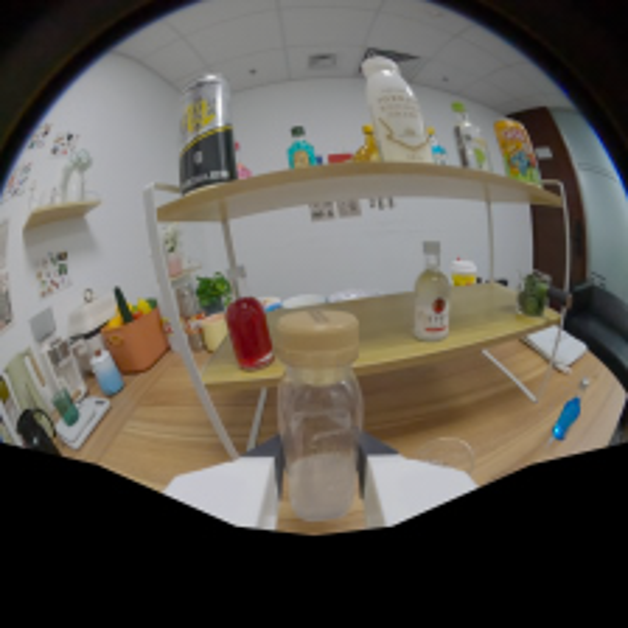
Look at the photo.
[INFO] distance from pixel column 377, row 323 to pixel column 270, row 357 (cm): 14
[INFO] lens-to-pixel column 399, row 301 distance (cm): 36
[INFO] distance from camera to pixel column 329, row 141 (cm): 167
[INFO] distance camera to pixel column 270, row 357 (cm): 24
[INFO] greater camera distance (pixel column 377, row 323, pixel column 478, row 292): pixel column 478, row 292
